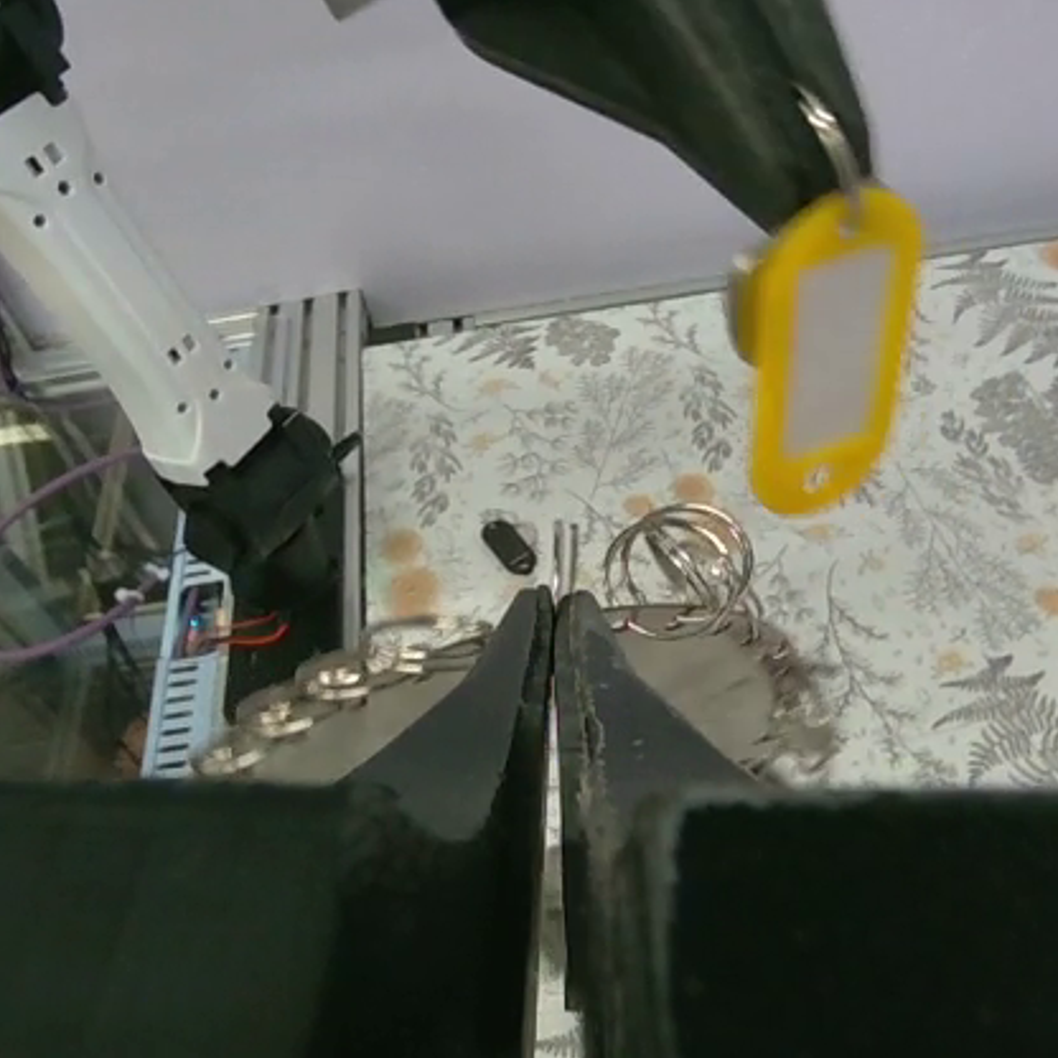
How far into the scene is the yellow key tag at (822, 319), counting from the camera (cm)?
12.1 cm
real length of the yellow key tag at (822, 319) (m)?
0.042 m
